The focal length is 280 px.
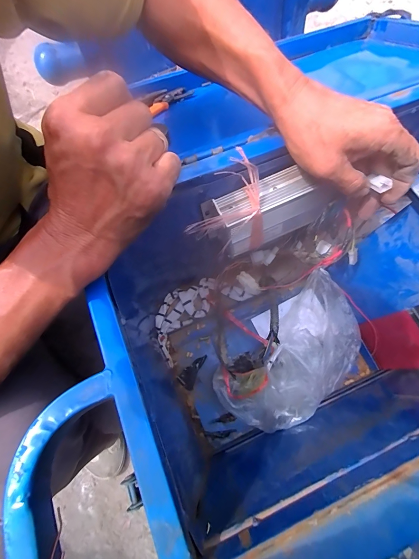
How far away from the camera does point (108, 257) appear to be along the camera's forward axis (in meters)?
0.22

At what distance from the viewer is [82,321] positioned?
0.36m

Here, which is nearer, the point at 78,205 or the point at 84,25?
the point at 78,205

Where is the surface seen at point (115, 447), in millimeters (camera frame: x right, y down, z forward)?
(-213, 382, 626)

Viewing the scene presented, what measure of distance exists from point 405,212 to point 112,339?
0.34 m

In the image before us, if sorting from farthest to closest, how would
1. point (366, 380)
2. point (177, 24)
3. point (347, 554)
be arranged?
point (366, 380) > point (177, 24) > point (347, 554)

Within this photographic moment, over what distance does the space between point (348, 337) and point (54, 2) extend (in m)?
0.51

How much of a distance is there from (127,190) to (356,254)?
334 millimetres

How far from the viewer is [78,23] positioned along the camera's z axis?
23.8 cm

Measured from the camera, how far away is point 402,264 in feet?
1.10

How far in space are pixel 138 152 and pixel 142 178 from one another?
0.70 inches

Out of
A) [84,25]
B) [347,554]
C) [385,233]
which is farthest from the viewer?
[385,233]

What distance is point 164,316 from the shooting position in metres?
0.49

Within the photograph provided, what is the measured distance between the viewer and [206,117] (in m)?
0.55

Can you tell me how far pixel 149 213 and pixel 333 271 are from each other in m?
0.37

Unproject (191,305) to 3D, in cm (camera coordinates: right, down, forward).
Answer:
(-3.2, 4.7, 50.2)

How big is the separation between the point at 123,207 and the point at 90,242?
0.04m

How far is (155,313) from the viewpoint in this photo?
19.43 inches

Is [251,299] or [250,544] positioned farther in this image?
[251,299]

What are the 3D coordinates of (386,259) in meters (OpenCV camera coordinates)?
(0.227, -0.026, 0.352)

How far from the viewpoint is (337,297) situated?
453 millimetres

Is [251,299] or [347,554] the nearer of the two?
[347,554]

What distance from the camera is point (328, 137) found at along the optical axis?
0.818ft
